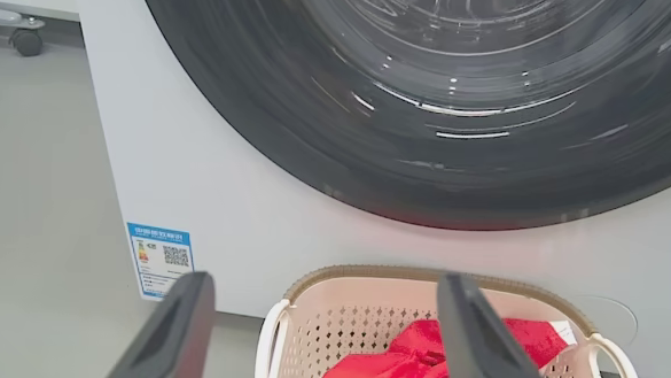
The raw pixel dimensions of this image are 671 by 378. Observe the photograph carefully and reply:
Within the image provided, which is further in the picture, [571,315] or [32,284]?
[32,284]

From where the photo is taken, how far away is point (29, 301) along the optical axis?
0.626m

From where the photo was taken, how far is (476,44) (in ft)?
1.452

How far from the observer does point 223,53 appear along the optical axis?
40.9 centimetres

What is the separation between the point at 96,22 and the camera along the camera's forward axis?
43.9 cm

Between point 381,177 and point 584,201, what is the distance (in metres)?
0.152

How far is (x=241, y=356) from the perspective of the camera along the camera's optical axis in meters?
0.589

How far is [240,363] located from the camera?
0.580 metres

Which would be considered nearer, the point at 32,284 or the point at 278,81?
the point at 278,81

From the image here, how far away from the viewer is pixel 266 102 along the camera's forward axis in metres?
0.422

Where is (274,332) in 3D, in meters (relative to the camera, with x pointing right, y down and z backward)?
(-0.046, 0.111, -0.418)

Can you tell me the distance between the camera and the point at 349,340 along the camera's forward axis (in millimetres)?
533

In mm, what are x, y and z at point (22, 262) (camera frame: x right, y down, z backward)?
(-383, 91, -672)

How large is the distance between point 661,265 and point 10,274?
2.303ft

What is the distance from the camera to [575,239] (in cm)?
48.6

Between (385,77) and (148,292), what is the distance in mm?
358

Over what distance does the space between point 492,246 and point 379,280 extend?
10.9 centimetres

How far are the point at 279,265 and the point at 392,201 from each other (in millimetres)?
163

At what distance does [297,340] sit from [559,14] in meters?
0.337

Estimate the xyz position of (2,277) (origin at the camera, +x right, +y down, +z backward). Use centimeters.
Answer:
(-39.5, 10.6, -65.1)
